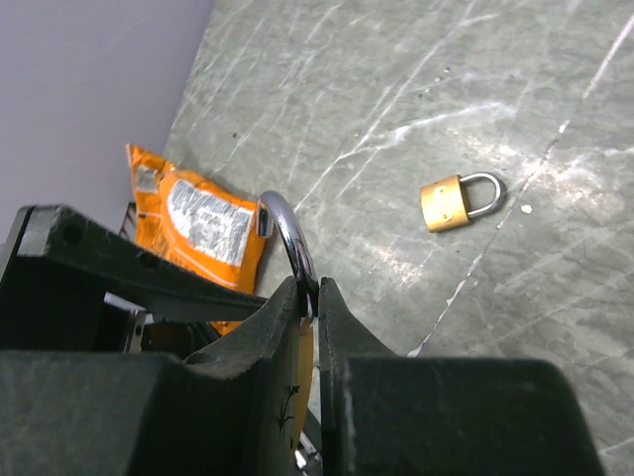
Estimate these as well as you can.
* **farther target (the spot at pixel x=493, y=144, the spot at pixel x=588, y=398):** the spot at pixel x=493, y=144
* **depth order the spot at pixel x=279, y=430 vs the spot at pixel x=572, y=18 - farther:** the spot at pixel x=572, y=18
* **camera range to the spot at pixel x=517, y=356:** 25.7 cm
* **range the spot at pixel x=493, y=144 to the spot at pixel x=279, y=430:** 26.6 cm
